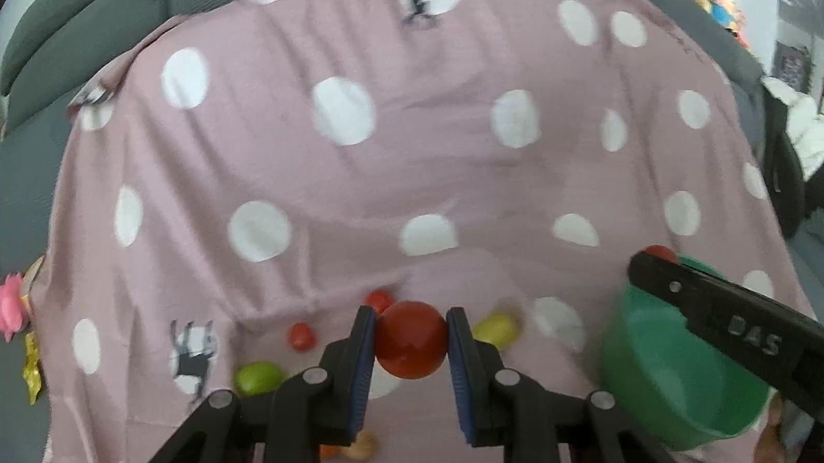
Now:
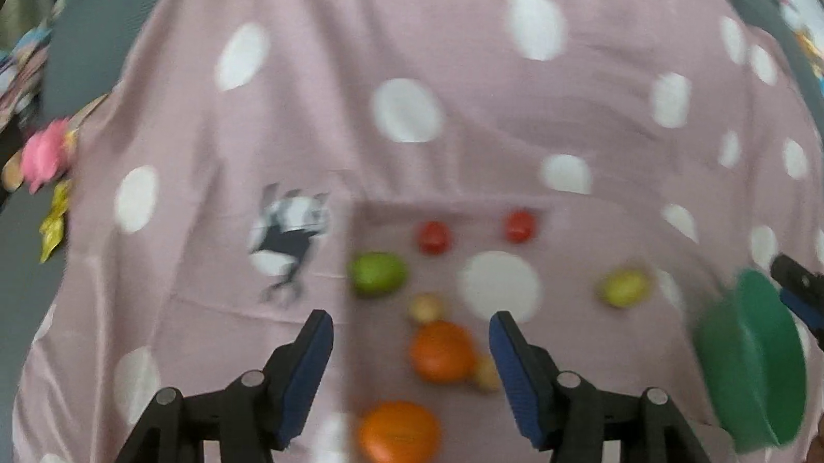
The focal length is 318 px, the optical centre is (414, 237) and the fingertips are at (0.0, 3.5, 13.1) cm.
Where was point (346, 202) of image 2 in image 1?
[226, 325]
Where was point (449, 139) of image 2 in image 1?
[298, 245]
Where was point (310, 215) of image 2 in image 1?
[206, 340]
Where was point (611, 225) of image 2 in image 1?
[474, 273]
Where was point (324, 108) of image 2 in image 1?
[192, 252]
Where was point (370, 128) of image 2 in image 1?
[231, 256]
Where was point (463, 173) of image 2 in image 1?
[315, 272]
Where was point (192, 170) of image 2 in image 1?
[118, 318]
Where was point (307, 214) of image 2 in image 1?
[204, 340]
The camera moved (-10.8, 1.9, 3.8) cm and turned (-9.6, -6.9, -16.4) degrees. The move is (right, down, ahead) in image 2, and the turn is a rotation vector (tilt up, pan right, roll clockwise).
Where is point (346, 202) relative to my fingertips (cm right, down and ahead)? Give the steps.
In image 1: (226, 325)
Lens distortion: too large to triangulate
Depth ≈ 25.8 cm
Right of the camera = (x − centre x) × depth / focal length = (346 − 414) × 25.8 / 318 = -5.5 cm
Down from the camera = (y − centre y) × depth / focal length = (202 − 237) × 25.8 / 318 = -2.8 cm
From the fingertips = (right, down, depth) − fingertips = (-5.5, -2.8, 25.8) − (0.0, 3.5, 13.1) = (-5.5, -6.3, 12.7) cm
Between the fingers? no
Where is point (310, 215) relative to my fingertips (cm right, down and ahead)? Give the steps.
In image 1: (206, 340)
Lens distortion: too large to triangulate
Depth ≈ 25.9 cm
Right of the camera ≈ -8.8 cm
Down from the camera ≈ -1.8 cm
From the fingertips = (right, down, depth) − fingertips = (-8.8, -1.8, 25.9) − (0.0, 3.5, 13.1) = (-8.8, -5.3, 12.8) cm
Between the fingers? no
